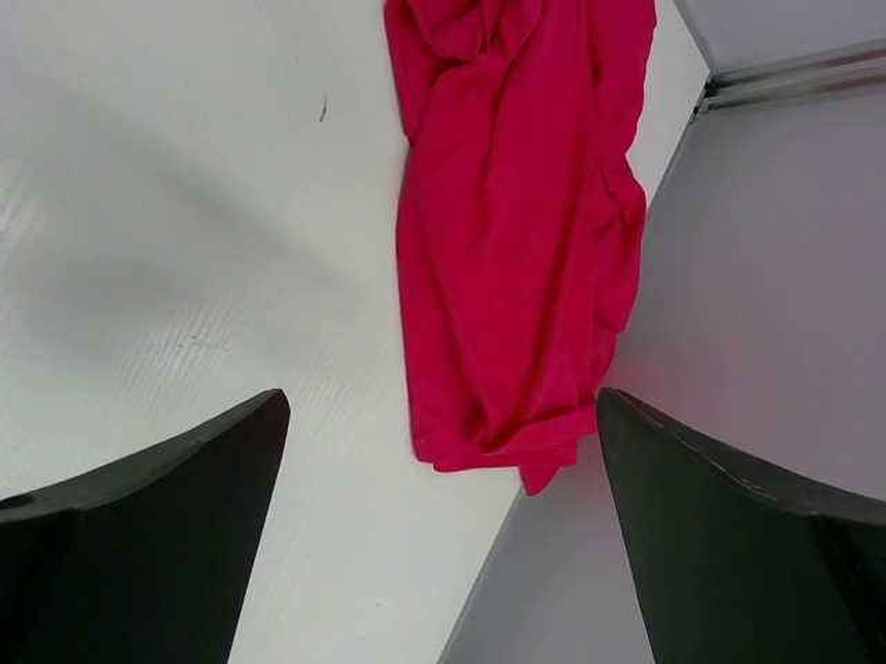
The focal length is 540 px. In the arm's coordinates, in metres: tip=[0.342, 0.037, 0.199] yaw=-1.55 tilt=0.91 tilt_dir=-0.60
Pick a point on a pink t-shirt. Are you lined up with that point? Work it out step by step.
Pink t-shirt: pixel (521, 220)
Where the gripper would land if lowered straight down: (243, 322)
Offset right in the picture ≈ 0.182 m
Offset up in the picture ≈ 0.057 m
Picture right, in the arm's axes = (cos(yaw), sin(yaw)) = (cos(-1.55), sin(-1.55)) = (0.021, -1.000)
Picture up, in the arm's axes = (-sin(yaw), cos(yaw)) = (1.000, 0.021)
Move = offset right × picture right + offset up × picture up = 0.182 × (0.021, -1.000) + 0.057 × (1.000, 0.021) = (0.061, -0.181) m
Target = tip + move = (0.342, 0.037) + (0.061, -0.181) = (0.403, -0.144) m
Distance to move = √(0.061² + (-0.181)²) = 0.191 m
Lined up (within 0.02 m)? 0.191 ≥ 0.02, so no
